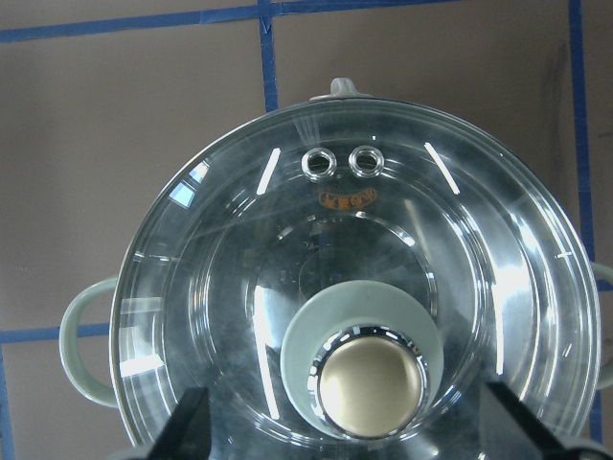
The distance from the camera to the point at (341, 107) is 21.2 centimetres.
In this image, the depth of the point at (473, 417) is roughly 26.4 centimetres.
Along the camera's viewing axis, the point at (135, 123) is 34.6 centimetres out.
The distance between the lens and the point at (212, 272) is 25.8 centimetres.
